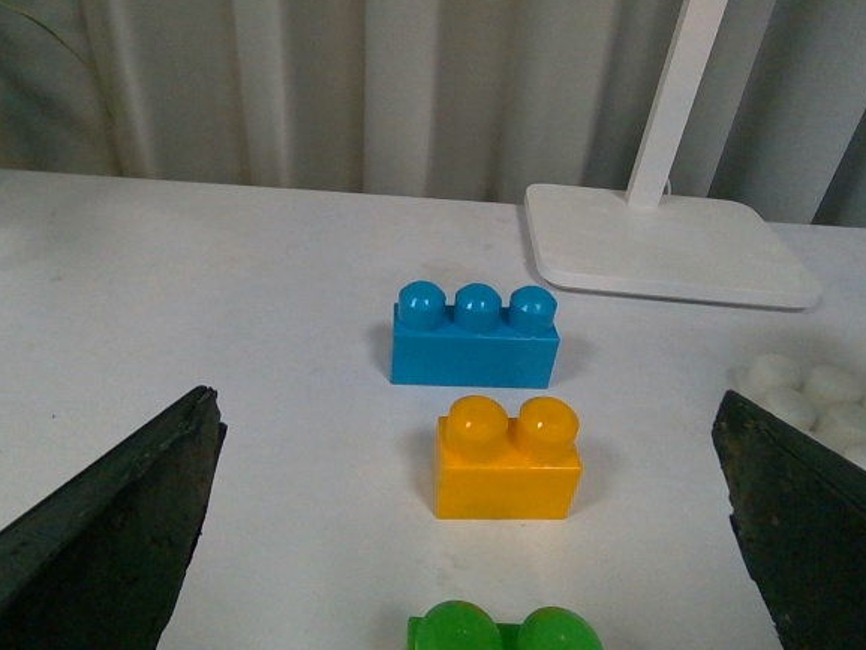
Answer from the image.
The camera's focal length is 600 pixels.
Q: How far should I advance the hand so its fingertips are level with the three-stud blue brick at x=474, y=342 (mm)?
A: 205
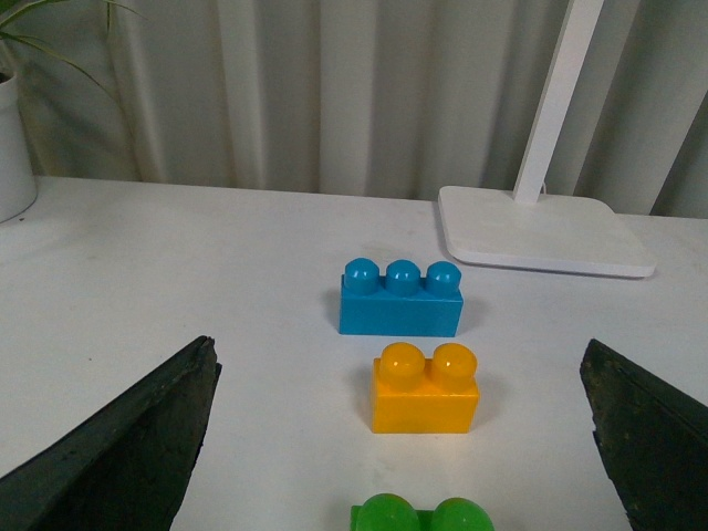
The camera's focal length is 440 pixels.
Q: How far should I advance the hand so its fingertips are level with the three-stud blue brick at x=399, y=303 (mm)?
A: 206
